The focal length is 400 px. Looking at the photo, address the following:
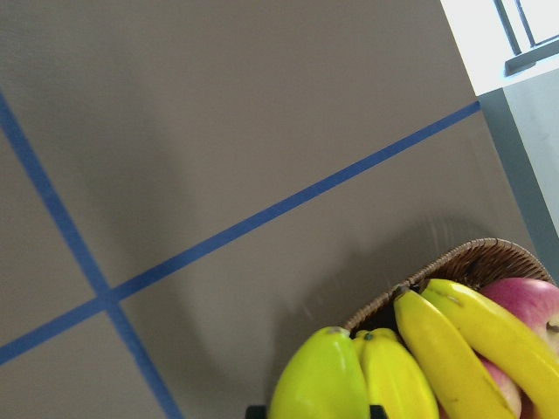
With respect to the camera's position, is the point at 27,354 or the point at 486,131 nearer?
the point at 27,354

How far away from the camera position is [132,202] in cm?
28.3

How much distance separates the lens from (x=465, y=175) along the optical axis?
0.41m

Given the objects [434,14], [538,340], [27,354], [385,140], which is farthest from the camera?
[434,14]

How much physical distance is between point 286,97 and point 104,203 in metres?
0.17

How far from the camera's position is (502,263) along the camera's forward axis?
38.8cm

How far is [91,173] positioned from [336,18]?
243 mm

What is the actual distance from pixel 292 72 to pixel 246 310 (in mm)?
198

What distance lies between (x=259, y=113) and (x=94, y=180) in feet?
0.44

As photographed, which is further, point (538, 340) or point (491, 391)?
point (538, 340)

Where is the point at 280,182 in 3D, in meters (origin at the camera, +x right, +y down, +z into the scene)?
(0.001, -0.021, 0.330)

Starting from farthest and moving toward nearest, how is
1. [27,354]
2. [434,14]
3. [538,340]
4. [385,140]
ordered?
[434,14] > [385,140] > [538,340] > [27,354]

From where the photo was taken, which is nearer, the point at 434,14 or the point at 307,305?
the point at 307,305

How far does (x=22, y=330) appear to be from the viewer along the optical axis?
0.25 metres

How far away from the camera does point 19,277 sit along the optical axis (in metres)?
0.26

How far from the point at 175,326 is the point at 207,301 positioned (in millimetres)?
28

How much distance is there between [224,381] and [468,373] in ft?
0.57

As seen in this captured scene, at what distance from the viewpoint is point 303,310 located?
0.33 m

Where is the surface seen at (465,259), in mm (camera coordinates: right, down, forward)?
(171, 47, 369)

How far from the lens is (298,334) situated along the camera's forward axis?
33.1 cm

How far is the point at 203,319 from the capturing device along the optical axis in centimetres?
30.0

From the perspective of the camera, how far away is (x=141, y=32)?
28.9 centimetres

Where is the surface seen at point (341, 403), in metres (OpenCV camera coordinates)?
(0.022, 0.071, 0.145)
